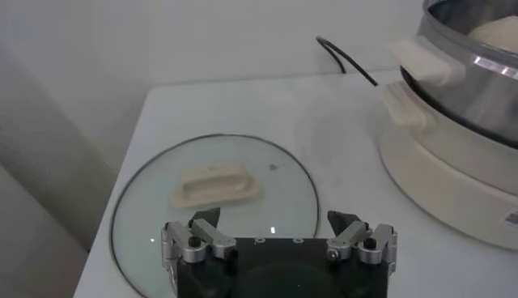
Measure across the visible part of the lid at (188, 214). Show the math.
Physical span ≈ 27.7 cm
Endpoints: (111, 248), (302, 166)
Span in pixels = √((302 − 111)² + (248 − 166)²) = 208 px
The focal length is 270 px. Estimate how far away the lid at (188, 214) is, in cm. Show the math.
Distance from the camera = focal length × physical span / span in pixels = 270 × 27.7 / 208 = 36.0 cm
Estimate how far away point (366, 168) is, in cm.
41.5
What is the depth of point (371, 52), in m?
0.609
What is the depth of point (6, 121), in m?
0.604
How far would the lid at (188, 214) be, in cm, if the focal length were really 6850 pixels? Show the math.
Distance from the camera = focal length × physical span / span in pixels = 6850 × 27.7 / 208 = 912.2 cm
